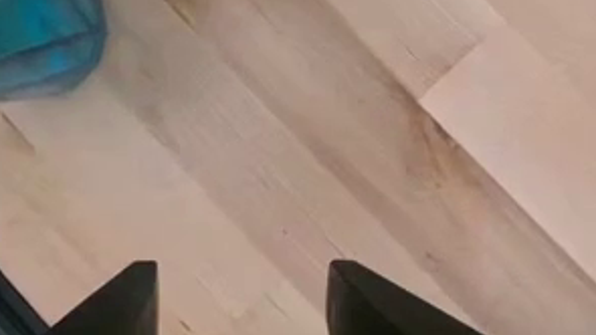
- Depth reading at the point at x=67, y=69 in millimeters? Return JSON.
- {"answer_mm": 263}
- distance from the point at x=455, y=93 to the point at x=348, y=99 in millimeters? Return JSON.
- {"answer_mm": 43}
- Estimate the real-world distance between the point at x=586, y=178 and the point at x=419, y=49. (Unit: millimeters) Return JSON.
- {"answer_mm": 83}
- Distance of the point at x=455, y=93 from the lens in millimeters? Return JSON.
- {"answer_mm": 281}
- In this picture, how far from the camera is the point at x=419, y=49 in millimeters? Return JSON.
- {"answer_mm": 281}
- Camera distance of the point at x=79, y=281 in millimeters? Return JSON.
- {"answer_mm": 301}
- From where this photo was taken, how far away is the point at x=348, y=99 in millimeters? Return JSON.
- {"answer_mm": 285}
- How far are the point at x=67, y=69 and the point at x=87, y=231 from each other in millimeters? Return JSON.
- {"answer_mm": 80}
